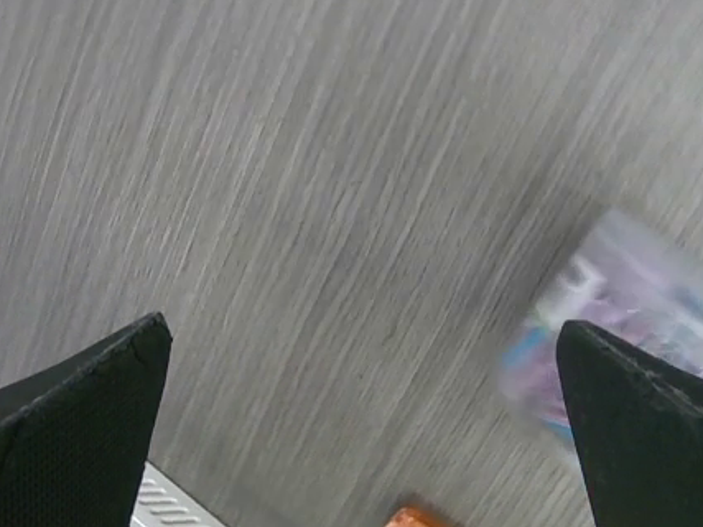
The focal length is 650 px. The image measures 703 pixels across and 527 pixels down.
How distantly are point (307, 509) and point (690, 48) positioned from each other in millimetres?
211

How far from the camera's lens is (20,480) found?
0.088 metres

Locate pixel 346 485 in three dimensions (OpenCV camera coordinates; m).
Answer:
(-0.002, 0.084, 0.248)

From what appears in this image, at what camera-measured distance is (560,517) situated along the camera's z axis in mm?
214

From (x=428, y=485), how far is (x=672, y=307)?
10.5cm

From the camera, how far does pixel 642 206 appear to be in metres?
0.191

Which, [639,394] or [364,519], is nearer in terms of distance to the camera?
[639,394]

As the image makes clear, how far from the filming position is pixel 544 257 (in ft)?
0.674

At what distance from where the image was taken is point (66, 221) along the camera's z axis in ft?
0.956

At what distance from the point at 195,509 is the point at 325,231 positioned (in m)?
0.134

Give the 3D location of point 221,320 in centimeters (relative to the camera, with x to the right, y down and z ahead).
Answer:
(-5.2, 2.3, 26.3)

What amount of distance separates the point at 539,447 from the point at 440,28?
0.143m

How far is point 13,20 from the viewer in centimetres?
29.0

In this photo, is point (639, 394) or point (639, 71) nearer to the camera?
point (639, 394)

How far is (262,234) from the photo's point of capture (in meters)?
0.249

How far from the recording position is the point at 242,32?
0.241 metres
